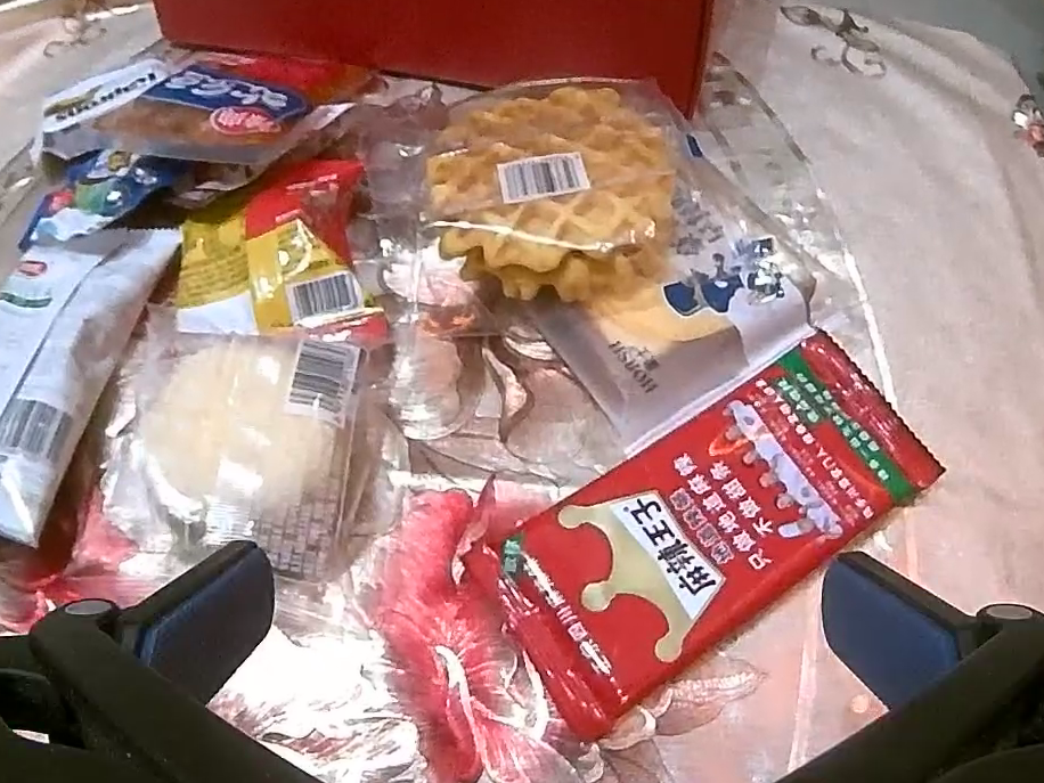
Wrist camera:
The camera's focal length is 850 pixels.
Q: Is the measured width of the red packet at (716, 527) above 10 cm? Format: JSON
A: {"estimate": false}
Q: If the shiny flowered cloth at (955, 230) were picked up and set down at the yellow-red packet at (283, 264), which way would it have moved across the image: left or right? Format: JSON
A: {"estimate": "left"}
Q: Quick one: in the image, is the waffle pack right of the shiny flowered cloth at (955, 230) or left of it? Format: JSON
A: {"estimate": "left"}
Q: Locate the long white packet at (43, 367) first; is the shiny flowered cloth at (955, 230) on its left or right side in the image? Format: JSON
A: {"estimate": "right"}
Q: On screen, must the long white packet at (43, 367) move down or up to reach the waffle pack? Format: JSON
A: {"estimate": "up"}
